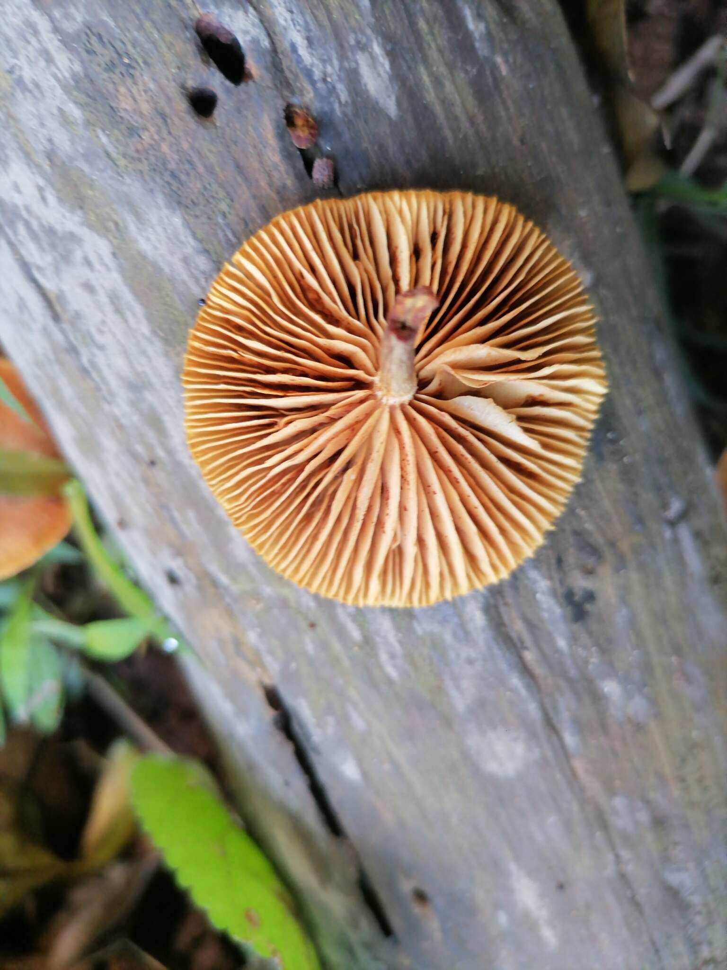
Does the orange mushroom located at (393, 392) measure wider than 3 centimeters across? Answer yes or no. Yes.
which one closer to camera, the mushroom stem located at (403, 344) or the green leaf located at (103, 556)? The mushroom stem is closer.
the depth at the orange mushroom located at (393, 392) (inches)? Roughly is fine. Around 4 inches.
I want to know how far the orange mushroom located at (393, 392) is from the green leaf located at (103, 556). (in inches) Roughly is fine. They're about 2 inches apart.
